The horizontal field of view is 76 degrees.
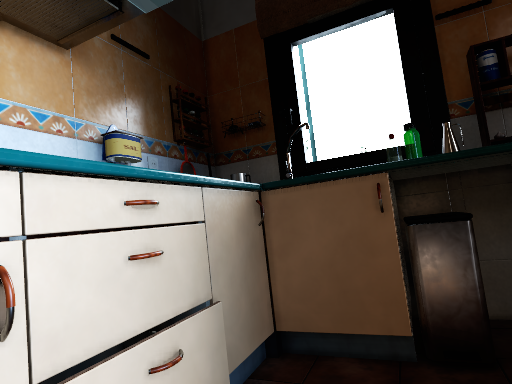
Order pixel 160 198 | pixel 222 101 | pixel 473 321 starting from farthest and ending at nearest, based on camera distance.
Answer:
pixel 222 101, pixel 473 321, pixel 160 198

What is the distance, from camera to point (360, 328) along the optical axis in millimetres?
1481

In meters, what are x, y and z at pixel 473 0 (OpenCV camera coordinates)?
(1.281, -1.128, 1.915)

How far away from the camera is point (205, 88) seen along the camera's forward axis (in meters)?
2.66

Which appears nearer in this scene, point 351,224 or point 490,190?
point 351,224

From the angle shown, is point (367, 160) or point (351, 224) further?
point (367, 160)

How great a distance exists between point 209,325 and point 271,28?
2125 mm

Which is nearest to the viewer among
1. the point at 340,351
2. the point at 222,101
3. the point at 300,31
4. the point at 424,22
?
the point at 340,351

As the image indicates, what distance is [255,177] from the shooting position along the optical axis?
246.9 centimetres

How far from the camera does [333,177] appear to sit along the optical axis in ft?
5.04

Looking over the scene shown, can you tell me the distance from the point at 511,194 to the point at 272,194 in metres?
1.34

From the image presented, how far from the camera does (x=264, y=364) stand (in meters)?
1.58

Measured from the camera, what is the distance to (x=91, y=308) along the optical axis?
0.75 metres

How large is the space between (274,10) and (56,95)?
162.6 centimetres

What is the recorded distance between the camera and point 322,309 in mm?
1556

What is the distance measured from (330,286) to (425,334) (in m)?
0.45

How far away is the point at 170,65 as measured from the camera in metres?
2.27

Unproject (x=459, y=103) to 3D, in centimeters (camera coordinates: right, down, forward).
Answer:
(120.6, -52.5, 192.6)

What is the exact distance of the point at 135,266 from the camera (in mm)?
889

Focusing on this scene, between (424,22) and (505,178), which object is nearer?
(505,178)

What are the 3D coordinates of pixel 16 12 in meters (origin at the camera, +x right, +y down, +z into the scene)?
(-0.911, -0.683, 1.236)

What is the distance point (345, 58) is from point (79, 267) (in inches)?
470.37

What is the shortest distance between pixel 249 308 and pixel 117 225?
0.80 metres
